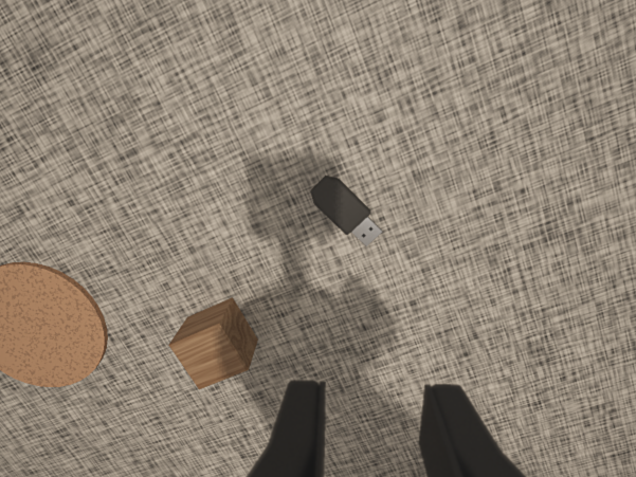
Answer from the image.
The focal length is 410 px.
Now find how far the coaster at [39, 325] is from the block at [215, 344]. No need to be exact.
5 inches.

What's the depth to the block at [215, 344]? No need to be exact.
8 inches.

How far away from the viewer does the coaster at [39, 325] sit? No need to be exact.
10 inches.

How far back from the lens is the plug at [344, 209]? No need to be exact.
8 inches.

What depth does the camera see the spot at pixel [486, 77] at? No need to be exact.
8 inches.

